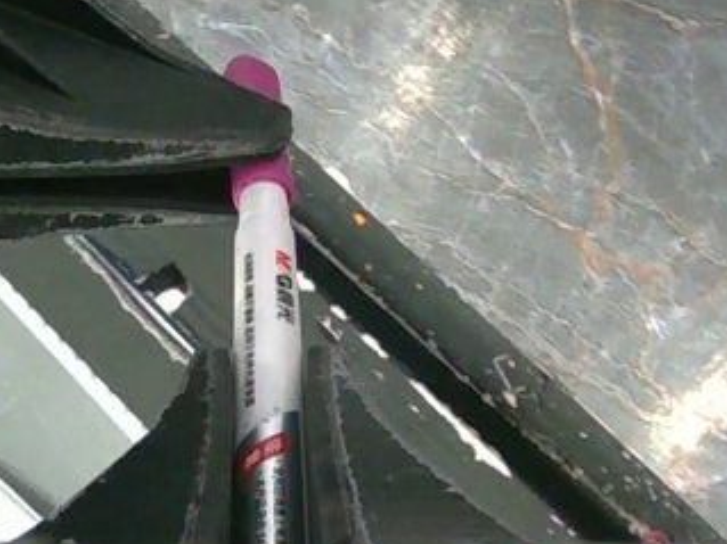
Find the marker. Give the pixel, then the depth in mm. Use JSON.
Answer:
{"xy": [265, 297], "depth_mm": 148}

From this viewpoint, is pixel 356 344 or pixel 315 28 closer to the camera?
pixel 315 28

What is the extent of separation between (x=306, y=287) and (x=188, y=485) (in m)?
0.257

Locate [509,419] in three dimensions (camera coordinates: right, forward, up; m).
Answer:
(0.050, 0.346, -0.051)

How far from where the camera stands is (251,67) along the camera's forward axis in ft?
0.643

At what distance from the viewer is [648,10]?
0.263 m

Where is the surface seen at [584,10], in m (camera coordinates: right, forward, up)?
(0.060, 0.271, 0.071)

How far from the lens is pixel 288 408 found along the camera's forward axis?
128 mm

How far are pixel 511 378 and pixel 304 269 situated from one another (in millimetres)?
81

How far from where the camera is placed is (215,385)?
4.80 inches

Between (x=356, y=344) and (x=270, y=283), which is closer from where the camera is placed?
(x=270, y=283)

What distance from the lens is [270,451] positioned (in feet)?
0.394

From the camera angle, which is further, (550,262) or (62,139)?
(550,262)

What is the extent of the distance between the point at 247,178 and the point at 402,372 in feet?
0.592

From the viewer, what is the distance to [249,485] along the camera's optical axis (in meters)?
0.116

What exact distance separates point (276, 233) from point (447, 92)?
153mm

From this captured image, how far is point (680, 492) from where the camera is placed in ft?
0.992

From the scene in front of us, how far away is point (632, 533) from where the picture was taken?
0.334 metres
